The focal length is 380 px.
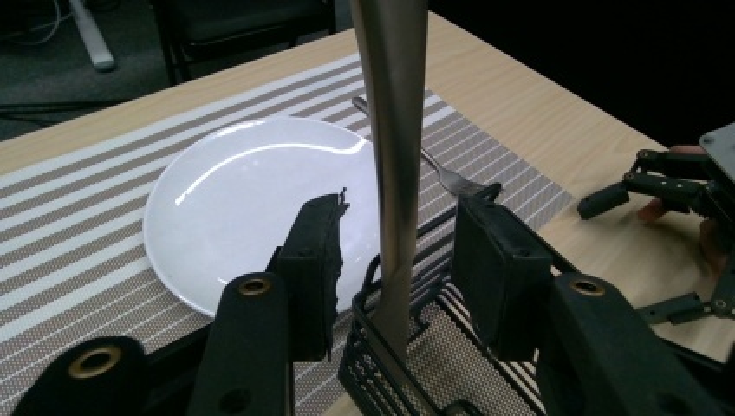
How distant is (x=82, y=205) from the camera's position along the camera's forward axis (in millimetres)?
295

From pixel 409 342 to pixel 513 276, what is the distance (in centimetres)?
19.2

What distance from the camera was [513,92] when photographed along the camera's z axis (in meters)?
0.446

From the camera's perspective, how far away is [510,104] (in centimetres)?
42.9

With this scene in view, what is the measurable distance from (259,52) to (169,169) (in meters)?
1.368

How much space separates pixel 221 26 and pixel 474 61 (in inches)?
26.48

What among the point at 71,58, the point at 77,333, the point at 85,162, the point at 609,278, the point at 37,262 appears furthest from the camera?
the point at 71,58

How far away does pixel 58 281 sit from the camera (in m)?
0.256

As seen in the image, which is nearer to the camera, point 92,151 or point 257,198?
point 257,198

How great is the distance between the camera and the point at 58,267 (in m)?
0.262

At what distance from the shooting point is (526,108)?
0.428 metres

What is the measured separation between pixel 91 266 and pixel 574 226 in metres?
0.385

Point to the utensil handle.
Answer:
[394,148]

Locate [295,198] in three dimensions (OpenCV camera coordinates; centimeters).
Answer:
(-6.0, -0.8, 31.2)

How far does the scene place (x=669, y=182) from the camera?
0.940 feet

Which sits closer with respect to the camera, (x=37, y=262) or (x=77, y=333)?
(x=77, y=333)

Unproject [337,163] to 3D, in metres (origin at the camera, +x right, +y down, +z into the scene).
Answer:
(-0.027, -0.040, 0.338)

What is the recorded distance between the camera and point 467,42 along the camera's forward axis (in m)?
0.508
